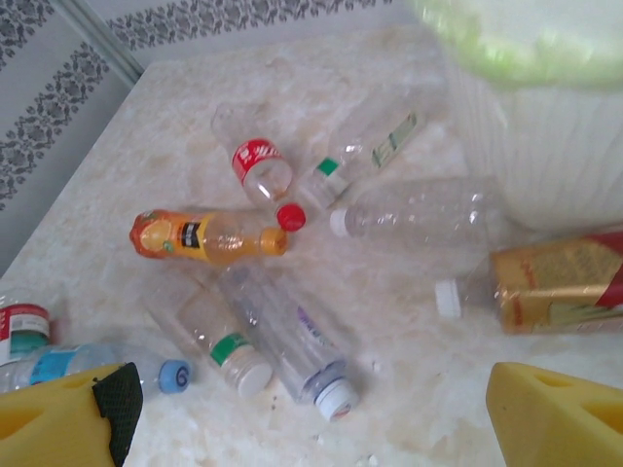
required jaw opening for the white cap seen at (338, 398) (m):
0.03
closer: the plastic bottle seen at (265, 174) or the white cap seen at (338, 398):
white cap
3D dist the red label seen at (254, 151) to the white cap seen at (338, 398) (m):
0.29
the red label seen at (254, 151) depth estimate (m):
0.45
